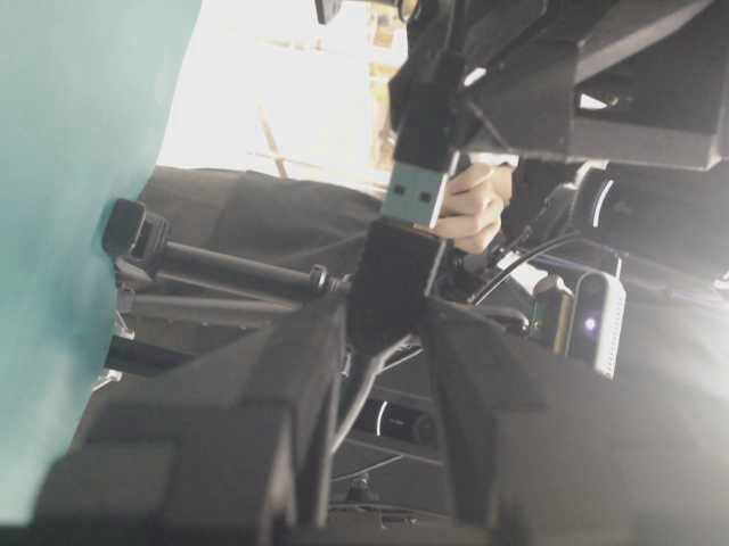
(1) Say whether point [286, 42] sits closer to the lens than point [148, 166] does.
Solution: nope
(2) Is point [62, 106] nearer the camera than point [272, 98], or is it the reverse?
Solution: point [62, 106]
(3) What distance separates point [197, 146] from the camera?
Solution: approximately 2.313 meters
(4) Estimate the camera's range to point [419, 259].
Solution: approximately 0.160 meters
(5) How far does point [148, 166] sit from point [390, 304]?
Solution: approximately 0.335 meters
